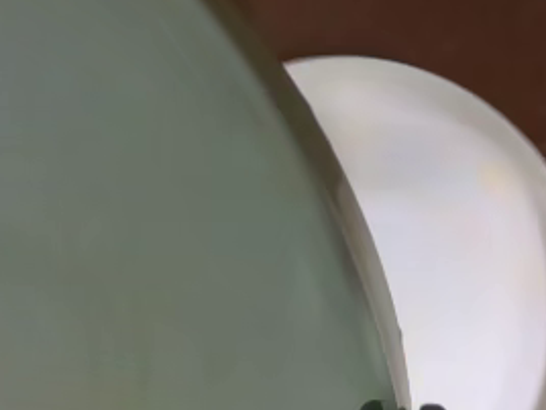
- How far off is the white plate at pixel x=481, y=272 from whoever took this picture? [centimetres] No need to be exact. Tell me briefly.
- Estimated at 21 cm.
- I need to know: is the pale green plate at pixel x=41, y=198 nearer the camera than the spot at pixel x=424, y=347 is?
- yes
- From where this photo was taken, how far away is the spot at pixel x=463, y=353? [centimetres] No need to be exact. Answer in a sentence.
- Its depth is about 21 cm.
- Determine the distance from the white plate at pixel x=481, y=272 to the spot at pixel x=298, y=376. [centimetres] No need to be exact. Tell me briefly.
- 12 cm
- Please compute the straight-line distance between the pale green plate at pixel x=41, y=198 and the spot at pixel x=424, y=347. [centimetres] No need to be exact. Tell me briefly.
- Roughly 14 cm.
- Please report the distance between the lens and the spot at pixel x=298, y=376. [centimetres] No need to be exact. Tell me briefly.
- 10 cm or so.
